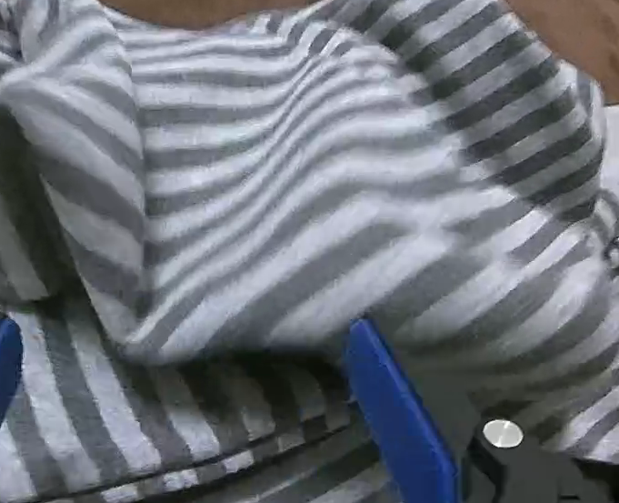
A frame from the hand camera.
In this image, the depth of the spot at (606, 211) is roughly 27.3 cm.
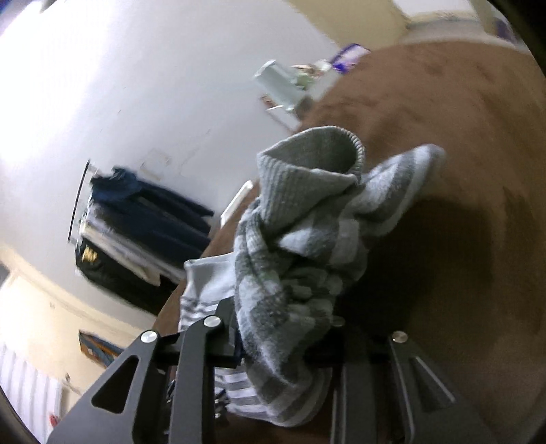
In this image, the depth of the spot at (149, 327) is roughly 176.3 cm.
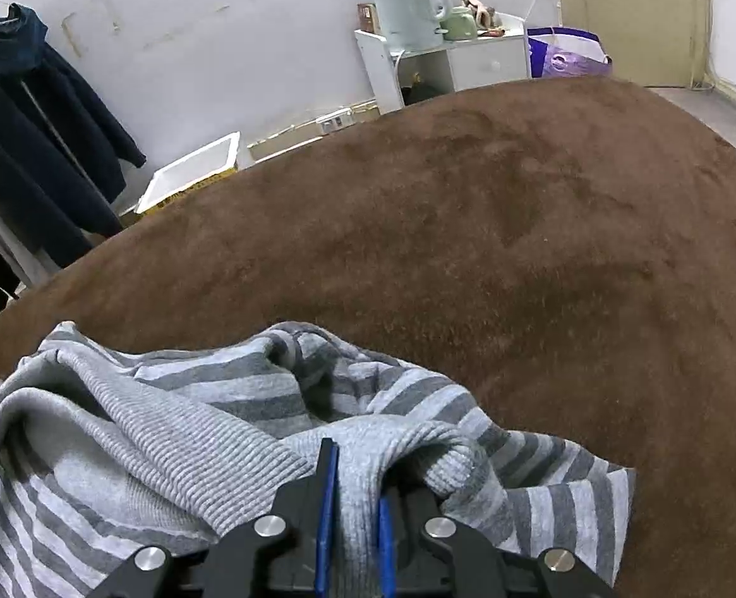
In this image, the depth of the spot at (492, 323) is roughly 19.5 cm.
